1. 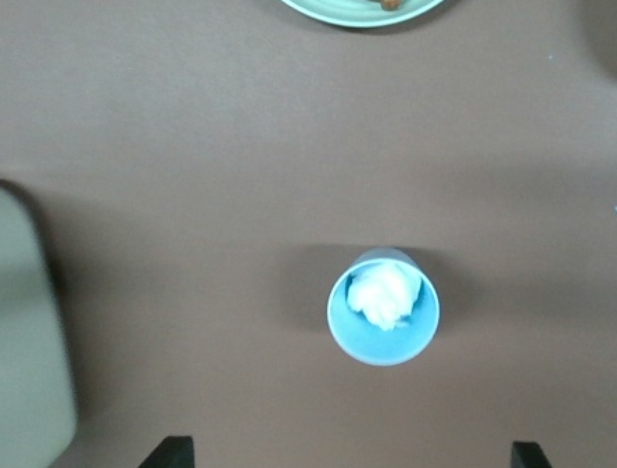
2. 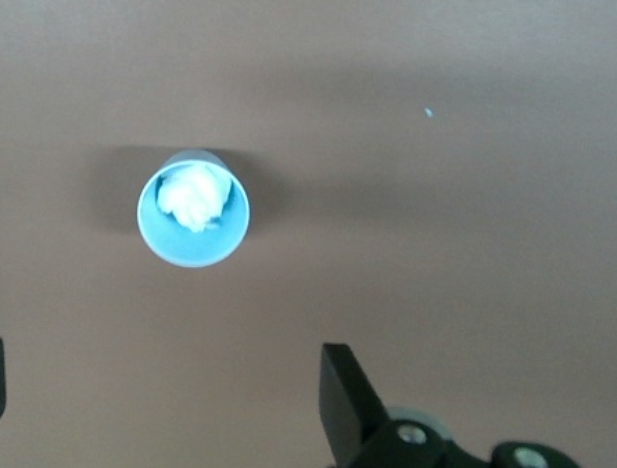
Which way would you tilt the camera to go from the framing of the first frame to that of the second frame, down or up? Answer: down
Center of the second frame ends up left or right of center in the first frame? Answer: right
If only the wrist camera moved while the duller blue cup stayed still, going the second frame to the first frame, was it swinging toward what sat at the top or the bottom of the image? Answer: the top
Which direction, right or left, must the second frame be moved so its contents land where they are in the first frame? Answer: right
